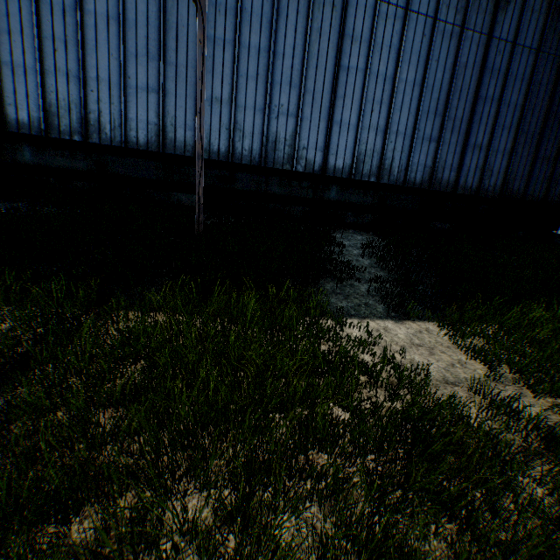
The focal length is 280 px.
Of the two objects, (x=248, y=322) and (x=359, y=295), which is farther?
(x=359, y=295)

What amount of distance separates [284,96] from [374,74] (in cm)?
430

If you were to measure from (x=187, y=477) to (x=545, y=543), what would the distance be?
3.26 m

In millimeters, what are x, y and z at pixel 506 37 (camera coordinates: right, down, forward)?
(10729, -11517, 13281)

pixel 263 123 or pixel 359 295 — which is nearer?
pixel 359 295

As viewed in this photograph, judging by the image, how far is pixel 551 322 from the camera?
6316 mm

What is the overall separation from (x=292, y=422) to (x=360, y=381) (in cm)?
170

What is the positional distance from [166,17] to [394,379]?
14831 mm

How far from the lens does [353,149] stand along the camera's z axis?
13.3 meters

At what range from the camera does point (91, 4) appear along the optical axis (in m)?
10.4

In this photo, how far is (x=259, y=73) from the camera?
39.0 ft

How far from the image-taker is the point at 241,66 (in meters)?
11.7

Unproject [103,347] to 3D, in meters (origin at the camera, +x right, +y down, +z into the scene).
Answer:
(-2.37, 0.91, 3.77)

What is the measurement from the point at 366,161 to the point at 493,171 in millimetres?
7234

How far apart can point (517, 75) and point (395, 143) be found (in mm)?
7072

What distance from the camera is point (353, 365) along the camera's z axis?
4.54 meters

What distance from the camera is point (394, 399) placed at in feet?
12.5

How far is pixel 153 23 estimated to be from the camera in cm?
1087

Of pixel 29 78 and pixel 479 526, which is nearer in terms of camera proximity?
pixel 479 526

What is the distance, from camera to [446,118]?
1357 cm

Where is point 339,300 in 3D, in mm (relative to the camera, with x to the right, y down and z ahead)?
(1430, 498, 6781)

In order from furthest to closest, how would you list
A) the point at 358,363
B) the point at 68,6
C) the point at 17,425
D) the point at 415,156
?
the point at 415,156, the point at 68,6, the point at 358,363, the point at 17,425

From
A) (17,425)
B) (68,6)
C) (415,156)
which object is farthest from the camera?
(415,156)
